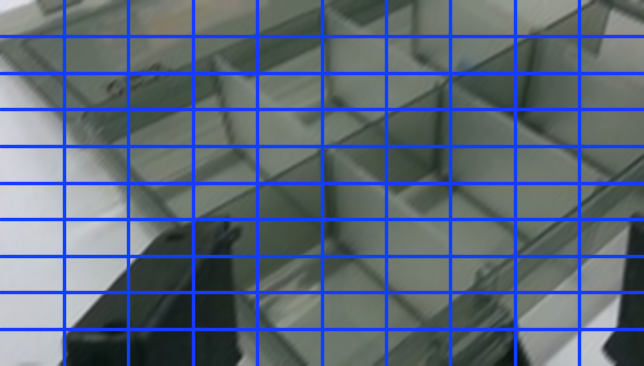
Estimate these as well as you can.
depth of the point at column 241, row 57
23.5 cm.
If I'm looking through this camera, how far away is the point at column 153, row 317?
7.3 cm.
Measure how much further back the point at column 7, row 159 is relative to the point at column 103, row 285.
4.7 cm.
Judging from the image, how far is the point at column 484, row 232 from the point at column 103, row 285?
12.6 cm.
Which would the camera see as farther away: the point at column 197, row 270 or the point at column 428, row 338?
The point at column 428, row 338.
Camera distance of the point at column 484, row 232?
21.2 cm.
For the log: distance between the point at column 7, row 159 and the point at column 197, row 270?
20.3 cm.
